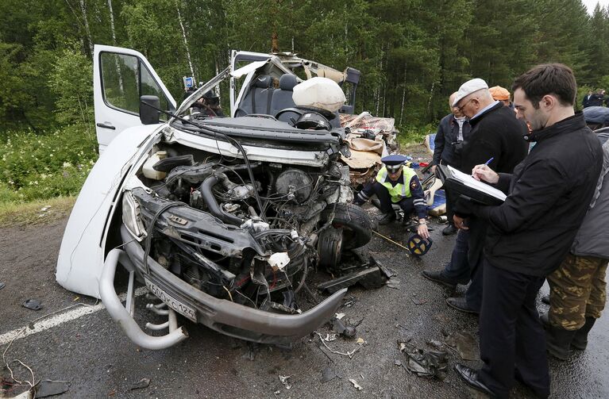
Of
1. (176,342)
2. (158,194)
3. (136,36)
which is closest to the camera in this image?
(176,342)

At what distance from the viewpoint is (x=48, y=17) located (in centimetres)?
1416

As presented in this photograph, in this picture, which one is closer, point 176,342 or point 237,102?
point 176,342

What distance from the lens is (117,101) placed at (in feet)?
13.5

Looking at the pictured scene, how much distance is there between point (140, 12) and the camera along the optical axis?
11727 millimetres

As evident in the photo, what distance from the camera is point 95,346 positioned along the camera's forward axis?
2213 mm

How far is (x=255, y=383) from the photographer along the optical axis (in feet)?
6.51

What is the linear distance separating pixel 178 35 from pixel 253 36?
325 cm

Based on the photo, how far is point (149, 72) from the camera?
3822mm

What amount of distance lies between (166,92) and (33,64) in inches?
647

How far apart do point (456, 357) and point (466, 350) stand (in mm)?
126

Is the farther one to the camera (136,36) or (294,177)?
(136,36)

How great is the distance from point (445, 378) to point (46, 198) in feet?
22.0

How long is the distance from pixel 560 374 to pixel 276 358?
1977 mm

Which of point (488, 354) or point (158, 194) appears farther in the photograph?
point (158, 194)

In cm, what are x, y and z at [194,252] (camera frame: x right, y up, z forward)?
(-66, -32, 189)

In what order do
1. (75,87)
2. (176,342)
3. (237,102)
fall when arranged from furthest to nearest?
(75,87), (237,102), (176,342)

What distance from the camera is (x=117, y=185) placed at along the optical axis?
7.94 ft

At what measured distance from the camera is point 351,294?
2949 mm

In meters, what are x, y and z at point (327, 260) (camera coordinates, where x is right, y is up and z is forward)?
(0.22, -0.59, 3.06)

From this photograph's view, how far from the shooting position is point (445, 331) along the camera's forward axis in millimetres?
2561

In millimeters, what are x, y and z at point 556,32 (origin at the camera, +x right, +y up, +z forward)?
(21532, 14219, 26922)

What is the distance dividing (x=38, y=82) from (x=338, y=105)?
18.5 metres
